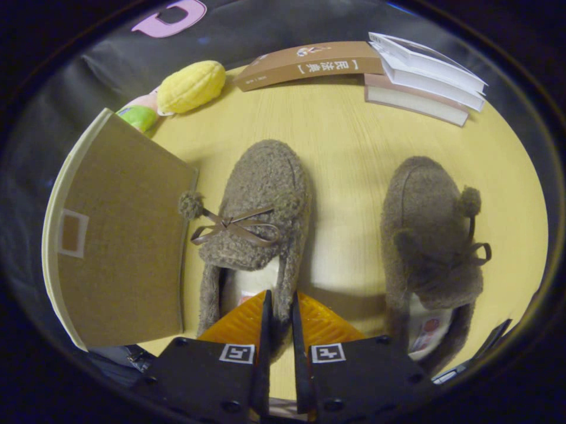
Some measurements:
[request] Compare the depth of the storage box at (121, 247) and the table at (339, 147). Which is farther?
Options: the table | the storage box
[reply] the table
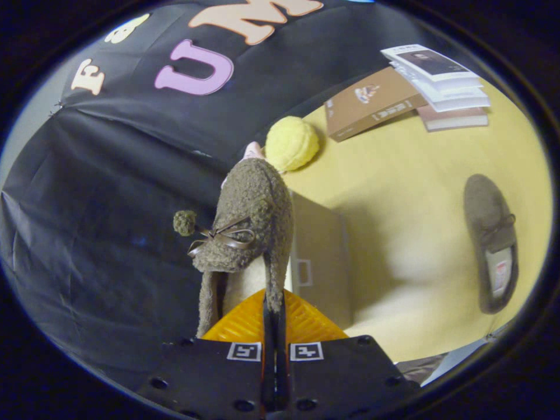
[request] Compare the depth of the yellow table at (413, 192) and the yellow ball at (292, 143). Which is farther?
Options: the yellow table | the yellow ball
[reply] the yellow ball
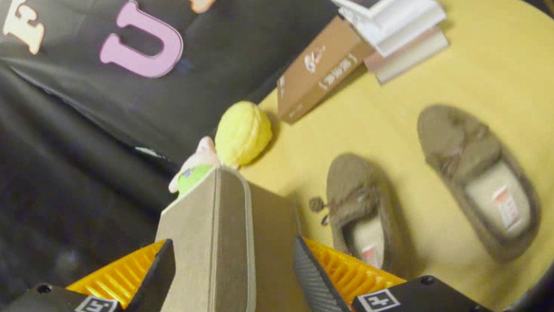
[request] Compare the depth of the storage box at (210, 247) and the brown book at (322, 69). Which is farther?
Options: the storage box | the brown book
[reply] the brown book
